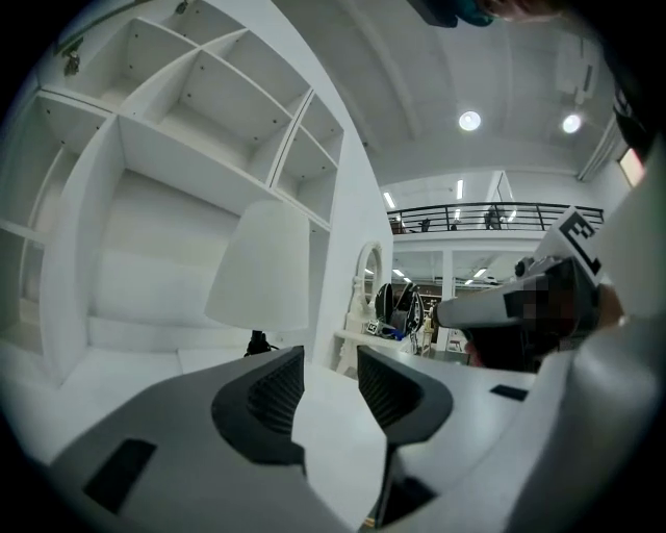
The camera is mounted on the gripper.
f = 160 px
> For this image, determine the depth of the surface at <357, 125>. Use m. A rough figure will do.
4.0
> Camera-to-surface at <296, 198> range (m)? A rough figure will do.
0.8
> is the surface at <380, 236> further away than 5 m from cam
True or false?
False.
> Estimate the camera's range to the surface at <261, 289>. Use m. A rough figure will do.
0.2
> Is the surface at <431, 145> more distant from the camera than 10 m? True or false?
False.
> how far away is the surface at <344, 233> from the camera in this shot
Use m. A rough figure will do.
1.3
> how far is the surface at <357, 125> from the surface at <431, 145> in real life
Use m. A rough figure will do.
2.5
